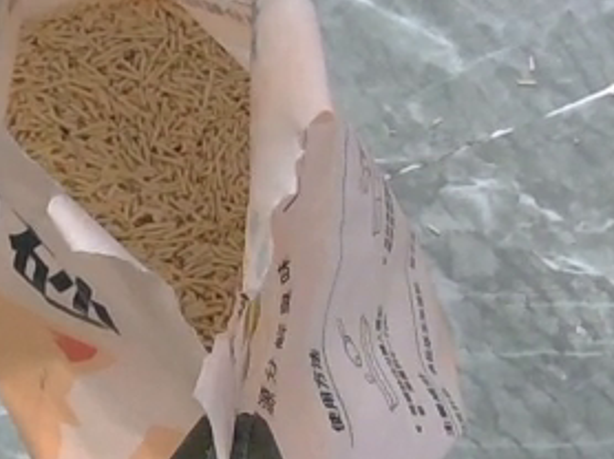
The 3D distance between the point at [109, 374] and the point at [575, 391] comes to 7.5 inches.
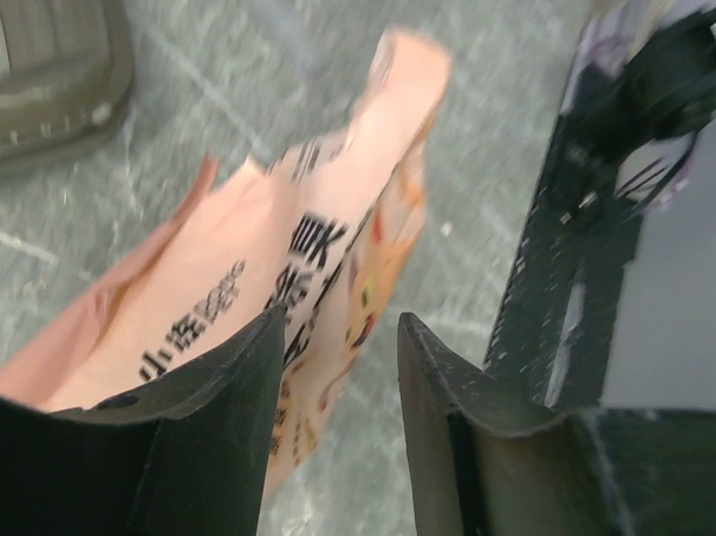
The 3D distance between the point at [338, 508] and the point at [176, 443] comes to 12.2 inches.
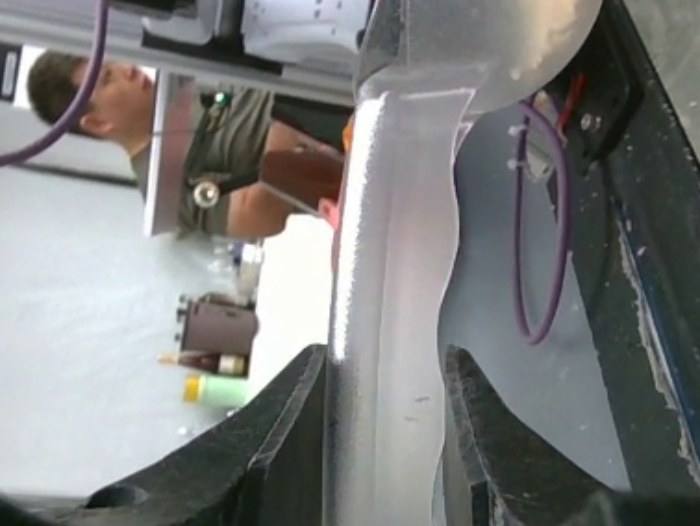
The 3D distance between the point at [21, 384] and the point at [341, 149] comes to 85.2 inches.
